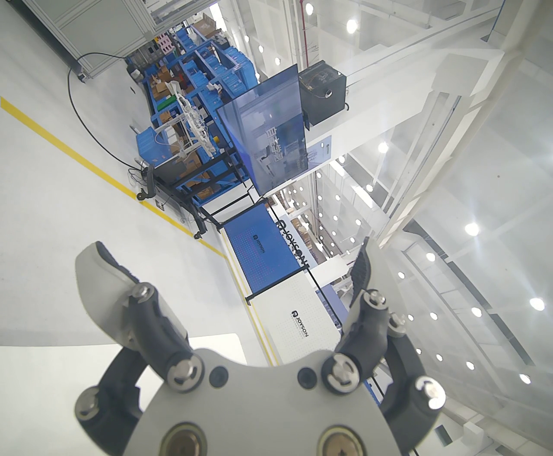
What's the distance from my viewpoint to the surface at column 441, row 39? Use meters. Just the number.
2.893
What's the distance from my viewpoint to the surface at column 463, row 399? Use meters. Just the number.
4.932
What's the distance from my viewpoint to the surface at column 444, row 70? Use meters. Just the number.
2.952
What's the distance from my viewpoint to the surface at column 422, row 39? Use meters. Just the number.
2.947
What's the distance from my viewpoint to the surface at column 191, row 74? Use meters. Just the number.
3.725
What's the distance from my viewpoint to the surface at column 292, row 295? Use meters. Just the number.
3.108
